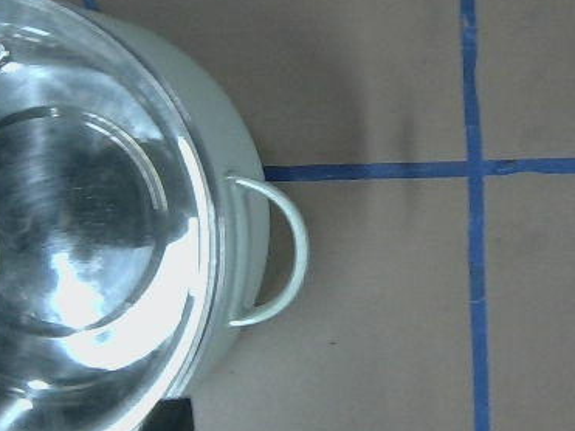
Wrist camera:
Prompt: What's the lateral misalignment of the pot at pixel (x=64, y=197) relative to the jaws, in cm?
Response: 18.1 cm left

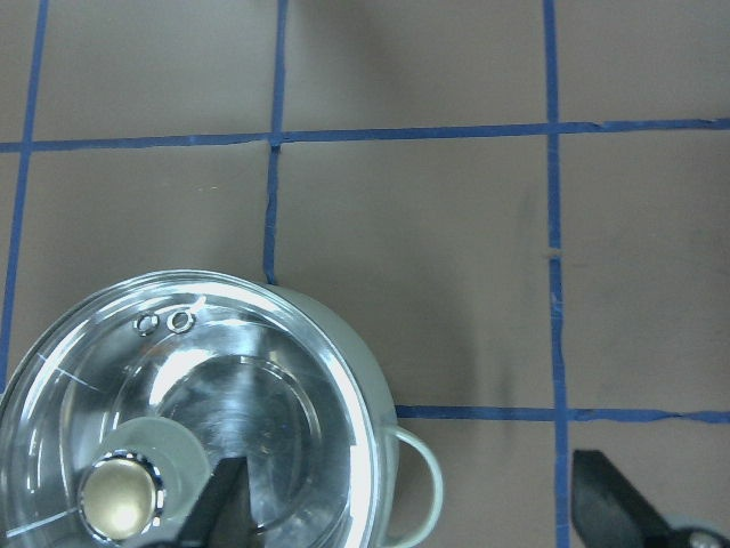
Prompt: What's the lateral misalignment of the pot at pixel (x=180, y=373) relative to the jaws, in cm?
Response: 15.7 cm left

